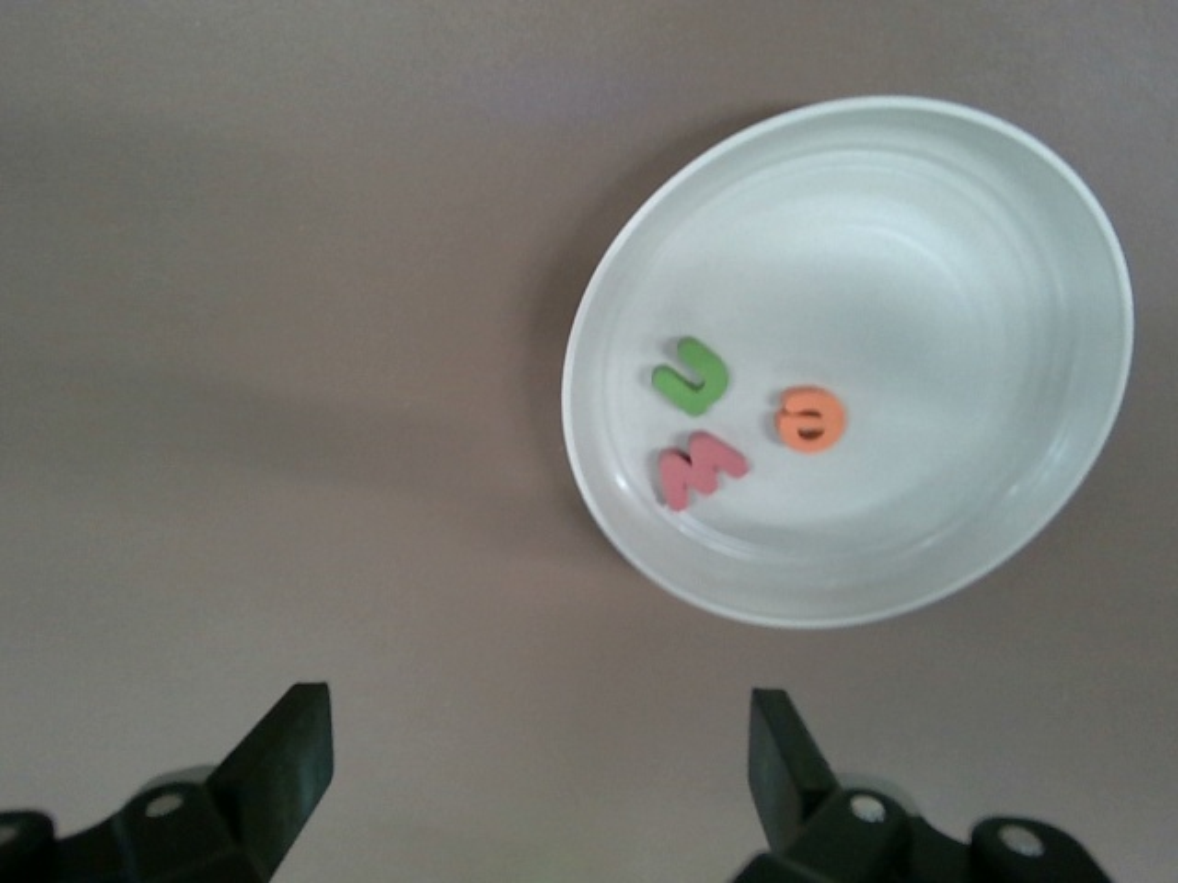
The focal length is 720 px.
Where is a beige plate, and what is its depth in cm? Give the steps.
Location: (1031, 276)
Opposite edges: (593, 514), (1101, 209)
Span in pixels = √((1101 − 593)² + (514 − 209)²) = 593 px
True span ≈ 19.6 cm
Depth = focal length × true span ÷ span in pixels = 720 × 19.6 ÷ 593 = 23.8 cm
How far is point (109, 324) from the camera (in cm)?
27.3
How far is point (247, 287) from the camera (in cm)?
26.6
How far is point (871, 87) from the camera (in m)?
0.233
